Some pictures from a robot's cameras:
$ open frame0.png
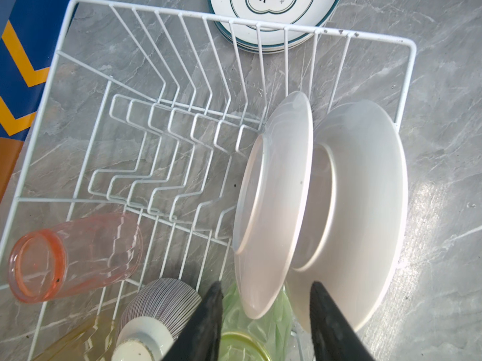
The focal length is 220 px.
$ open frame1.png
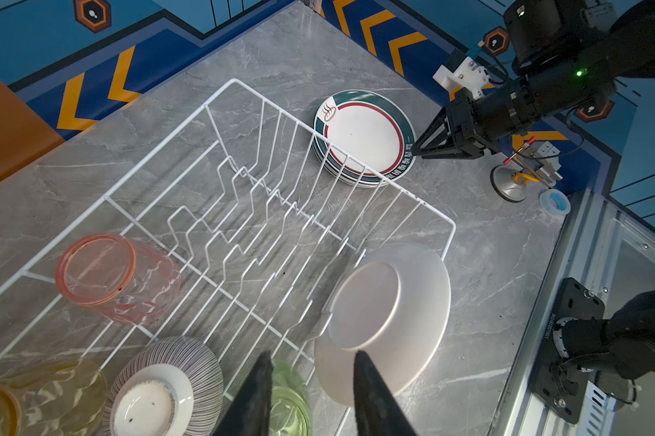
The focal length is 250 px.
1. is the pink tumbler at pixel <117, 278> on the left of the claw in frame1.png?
Yes.
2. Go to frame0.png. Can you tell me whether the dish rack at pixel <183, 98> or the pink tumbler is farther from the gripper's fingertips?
The dish rack.
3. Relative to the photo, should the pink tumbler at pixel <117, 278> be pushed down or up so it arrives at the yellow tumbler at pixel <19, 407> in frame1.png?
Down.
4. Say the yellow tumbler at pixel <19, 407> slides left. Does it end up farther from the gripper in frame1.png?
Yes.
